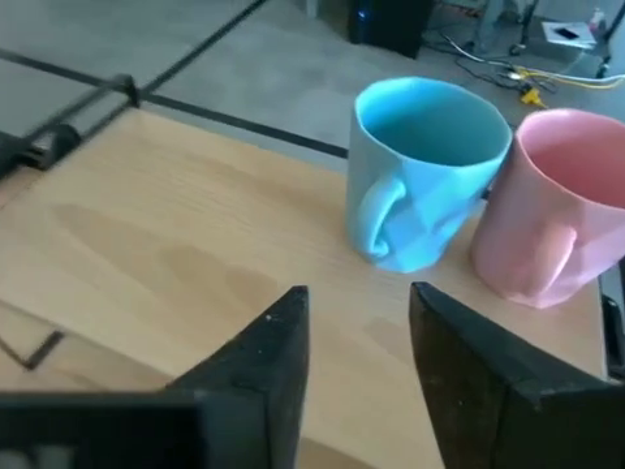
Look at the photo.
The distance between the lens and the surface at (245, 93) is 211 centimeters.
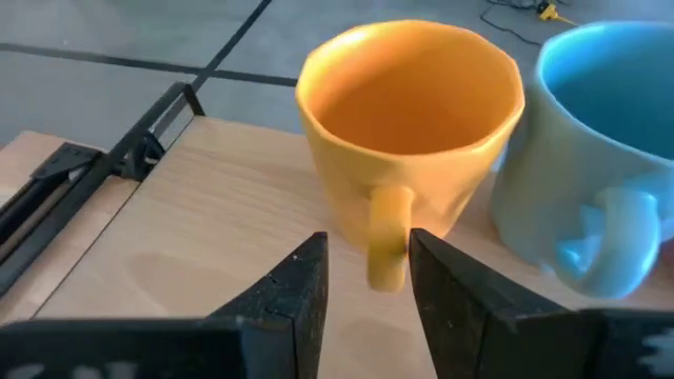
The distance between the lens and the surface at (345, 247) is 20 centimeters.
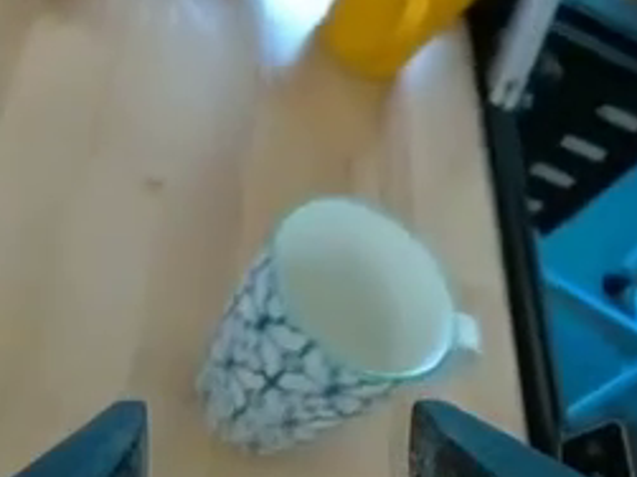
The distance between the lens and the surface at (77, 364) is 36 centimeters.
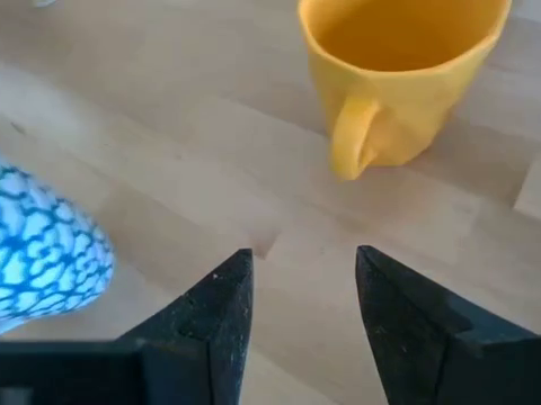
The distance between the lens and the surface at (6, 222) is 15 centimeters.
